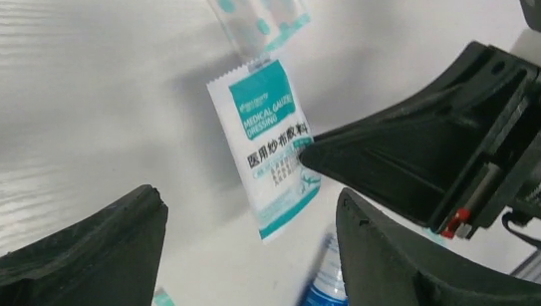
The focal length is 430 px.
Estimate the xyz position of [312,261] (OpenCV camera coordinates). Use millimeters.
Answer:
(34, 88, 354)

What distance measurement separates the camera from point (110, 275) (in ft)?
0.321

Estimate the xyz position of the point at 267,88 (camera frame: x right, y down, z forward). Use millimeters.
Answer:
(-2, -34, 226)

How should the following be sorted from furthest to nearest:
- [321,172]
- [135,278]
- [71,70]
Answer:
[321,172], [71,70], [135,278]

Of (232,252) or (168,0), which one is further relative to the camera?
(232,252)

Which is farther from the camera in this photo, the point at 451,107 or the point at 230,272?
the point at 230,272

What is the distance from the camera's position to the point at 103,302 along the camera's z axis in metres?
0.094

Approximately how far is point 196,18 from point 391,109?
125 mm

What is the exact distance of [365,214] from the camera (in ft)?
0.369

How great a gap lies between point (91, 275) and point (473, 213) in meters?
0.204

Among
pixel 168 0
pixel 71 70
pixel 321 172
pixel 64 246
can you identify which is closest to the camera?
pixel 64 246

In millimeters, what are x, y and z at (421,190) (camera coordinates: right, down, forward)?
(85, 21, 244)

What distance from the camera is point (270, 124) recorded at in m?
0.232

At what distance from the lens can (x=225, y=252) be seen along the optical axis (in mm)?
292

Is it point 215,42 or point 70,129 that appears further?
point 215,42

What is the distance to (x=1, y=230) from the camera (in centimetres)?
20.0

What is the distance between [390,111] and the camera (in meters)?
0.255

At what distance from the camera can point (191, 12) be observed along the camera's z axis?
0.241 m

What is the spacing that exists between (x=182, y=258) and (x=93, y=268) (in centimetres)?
18.7

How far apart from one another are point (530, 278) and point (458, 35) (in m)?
0.534

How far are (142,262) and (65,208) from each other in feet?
0.382

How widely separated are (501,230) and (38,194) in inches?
24.17

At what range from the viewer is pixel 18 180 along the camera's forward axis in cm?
20.0
